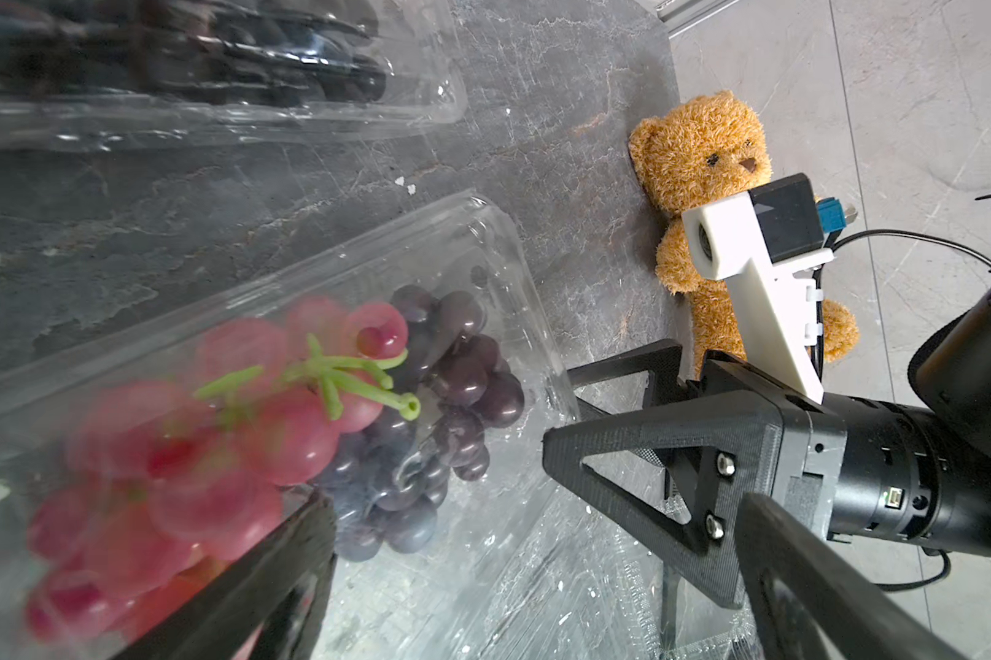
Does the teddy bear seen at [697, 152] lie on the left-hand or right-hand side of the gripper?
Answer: Right.
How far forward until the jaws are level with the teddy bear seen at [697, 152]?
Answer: About 0.345 m.
